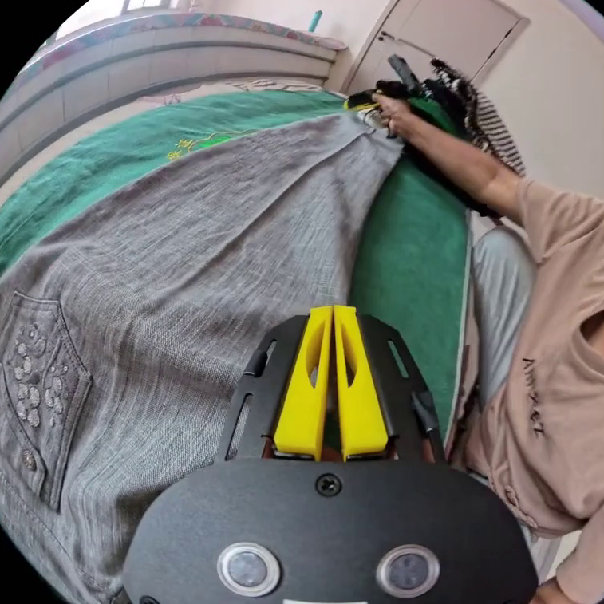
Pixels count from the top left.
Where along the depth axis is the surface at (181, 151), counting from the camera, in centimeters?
Somewhere near 35.1 cm.

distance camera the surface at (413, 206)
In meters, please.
About 0.461 m from the camera.

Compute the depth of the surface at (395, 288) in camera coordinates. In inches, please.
It's roughly 12.7 in from the lens.

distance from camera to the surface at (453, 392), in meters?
0.252 m from the camera.

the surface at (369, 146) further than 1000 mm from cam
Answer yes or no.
No

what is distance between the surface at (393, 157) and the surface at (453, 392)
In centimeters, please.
Best guess: 64.0 cm.

